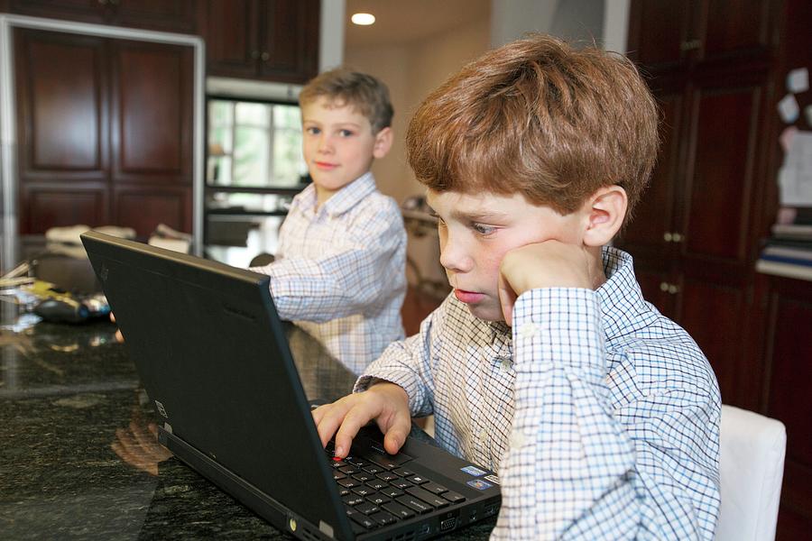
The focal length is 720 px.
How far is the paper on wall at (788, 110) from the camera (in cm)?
258.0
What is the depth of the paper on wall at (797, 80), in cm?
256.8
